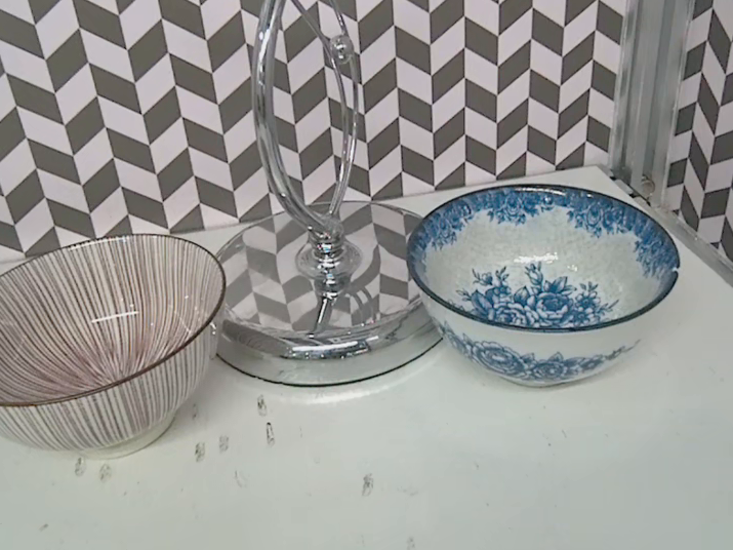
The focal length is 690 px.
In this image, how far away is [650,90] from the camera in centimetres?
54.9

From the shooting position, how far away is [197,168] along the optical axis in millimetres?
502

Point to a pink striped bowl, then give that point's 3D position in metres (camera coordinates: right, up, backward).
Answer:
(80, 339), at (-0.157, -0.032, -0.371)

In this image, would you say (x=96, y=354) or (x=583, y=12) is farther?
(x=583, y=12)

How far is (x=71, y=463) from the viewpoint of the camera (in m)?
0.318

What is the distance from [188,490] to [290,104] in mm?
288

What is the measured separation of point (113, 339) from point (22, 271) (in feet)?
0.205

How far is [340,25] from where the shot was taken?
44.2 centimetres

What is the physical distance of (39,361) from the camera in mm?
347

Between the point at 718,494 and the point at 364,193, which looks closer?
the point at 718,494

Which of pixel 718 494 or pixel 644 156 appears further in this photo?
pixel 644 156

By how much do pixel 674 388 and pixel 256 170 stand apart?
311 mm

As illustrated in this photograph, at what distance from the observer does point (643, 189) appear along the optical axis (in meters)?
0.586

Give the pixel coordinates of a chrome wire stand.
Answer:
[324,298]

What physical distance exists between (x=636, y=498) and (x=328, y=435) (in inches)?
5.15

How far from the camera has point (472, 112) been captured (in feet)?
1.754

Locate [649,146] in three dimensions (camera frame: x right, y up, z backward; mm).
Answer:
(228, 99, -571)

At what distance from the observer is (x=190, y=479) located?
0.308 m

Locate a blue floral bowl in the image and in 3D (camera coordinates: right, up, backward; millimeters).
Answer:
(544, 287), at (98, -6, -390)

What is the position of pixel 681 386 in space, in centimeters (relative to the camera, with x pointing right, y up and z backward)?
(15.3, -5.0, -35.1)
